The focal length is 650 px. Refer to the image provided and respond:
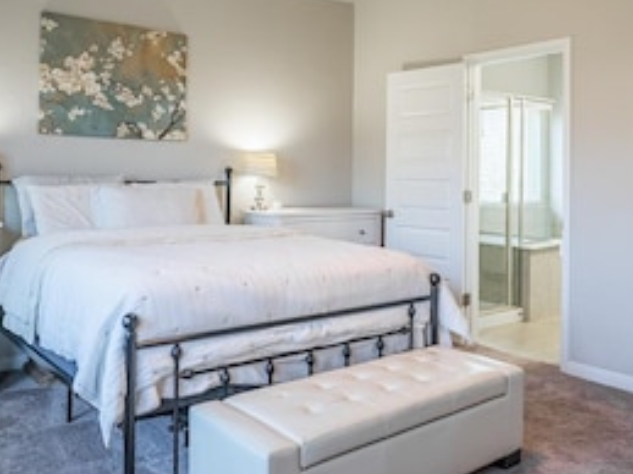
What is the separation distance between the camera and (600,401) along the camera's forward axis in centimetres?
384

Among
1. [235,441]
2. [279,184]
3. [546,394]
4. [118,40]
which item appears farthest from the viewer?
[279,184]

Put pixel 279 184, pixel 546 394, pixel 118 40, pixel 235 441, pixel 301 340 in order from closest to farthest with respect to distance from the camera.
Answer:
1. pixel 235 441
2. pixel 301 340
3. pixel 546 394
4. pixel 118 40
5. pixel 279 184

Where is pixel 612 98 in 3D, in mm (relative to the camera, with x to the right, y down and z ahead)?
(1902, -891, 3955)

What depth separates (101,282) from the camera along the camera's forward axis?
280 cm

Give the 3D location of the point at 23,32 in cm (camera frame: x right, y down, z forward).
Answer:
(-195, -139, 443)

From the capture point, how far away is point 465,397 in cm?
272

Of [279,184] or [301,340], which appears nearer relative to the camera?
[301,340]

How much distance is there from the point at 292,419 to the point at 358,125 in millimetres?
4087

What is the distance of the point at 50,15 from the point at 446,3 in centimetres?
295

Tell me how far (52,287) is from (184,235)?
3.14 ft

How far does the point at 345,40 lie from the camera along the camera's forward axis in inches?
235

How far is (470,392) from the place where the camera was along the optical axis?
2.73 metres

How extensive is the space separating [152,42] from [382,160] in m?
2.19

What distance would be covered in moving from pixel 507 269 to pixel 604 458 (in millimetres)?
3006

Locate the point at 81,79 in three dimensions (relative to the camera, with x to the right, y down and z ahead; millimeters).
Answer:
(-1631, -1135, 4653)

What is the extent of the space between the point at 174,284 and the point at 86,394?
0.51 metres

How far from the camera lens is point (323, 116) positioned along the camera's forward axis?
19.4ft

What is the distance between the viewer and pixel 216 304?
2.75m

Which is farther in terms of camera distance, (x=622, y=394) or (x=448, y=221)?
(x=448, y=221)

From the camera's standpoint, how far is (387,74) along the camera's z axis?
5659 millimetres

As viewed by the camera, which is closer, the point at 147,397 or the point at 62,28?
the point at 147,397

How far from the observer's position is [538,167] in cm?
630
